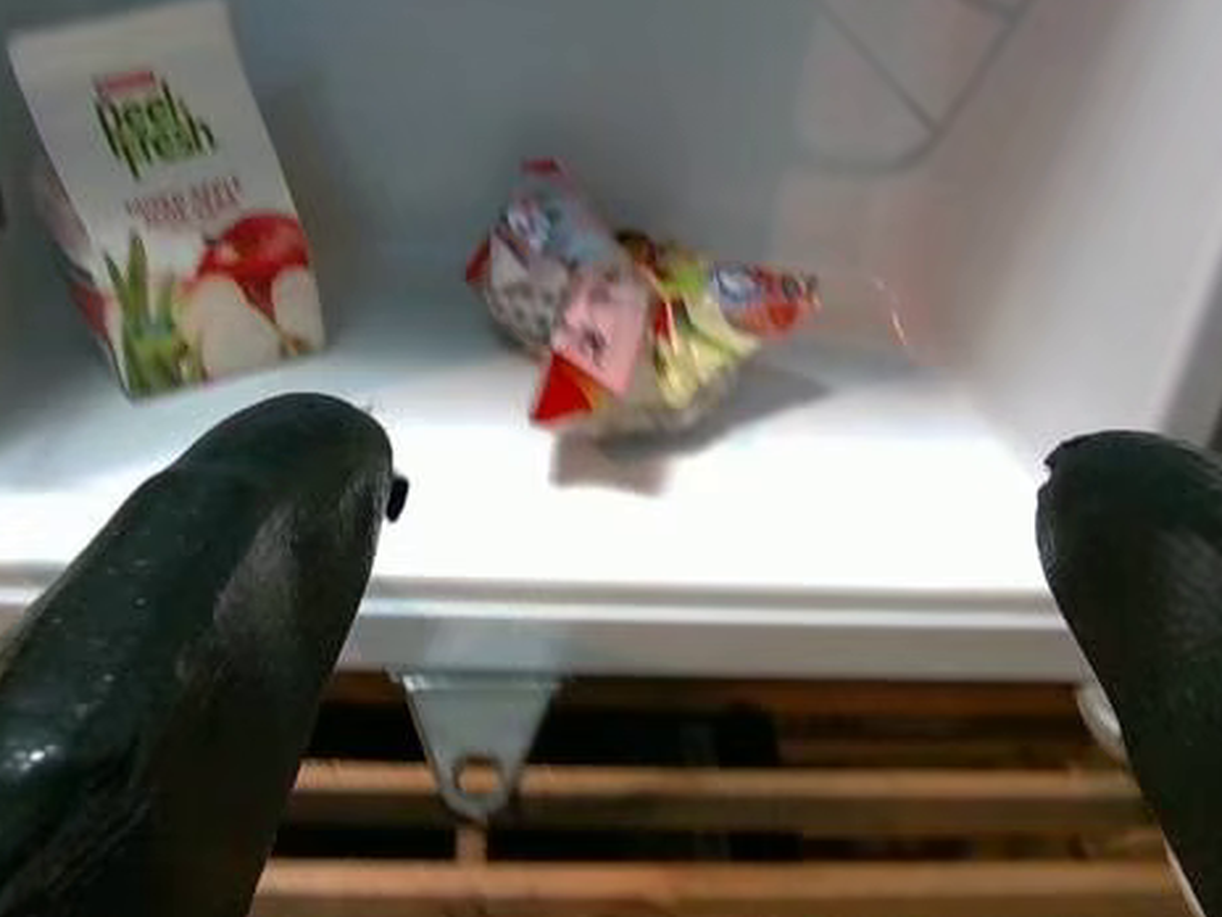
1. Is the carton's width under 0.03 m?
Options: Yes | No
No
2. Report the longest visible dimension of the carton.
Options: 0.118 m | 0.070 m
0.118 m
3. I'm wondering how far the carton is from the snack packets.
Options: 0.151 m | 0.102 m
0.151 m
